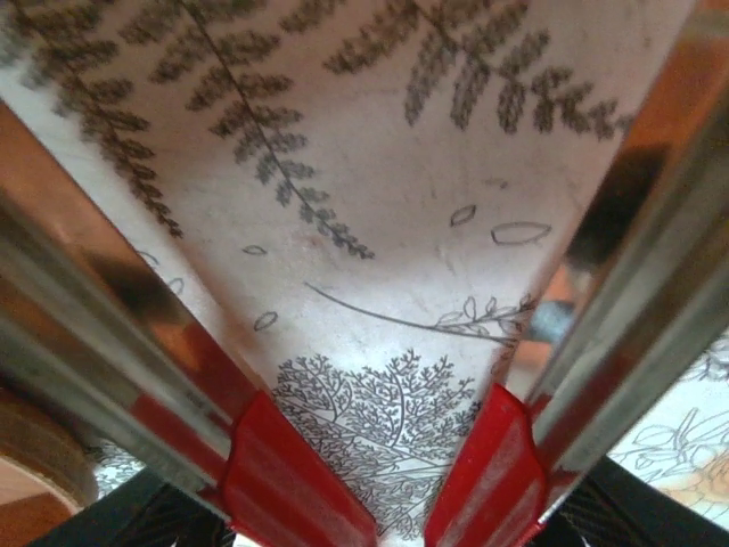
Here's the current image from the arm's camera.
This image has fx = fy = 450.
depth at point (382,400) (cm): 9.0
deeper of point (401,383) and point (469,163): point (401,383)
depth at point (353,98) (cm): 5.2
distance camera to point (406,202) (cm): 6.1
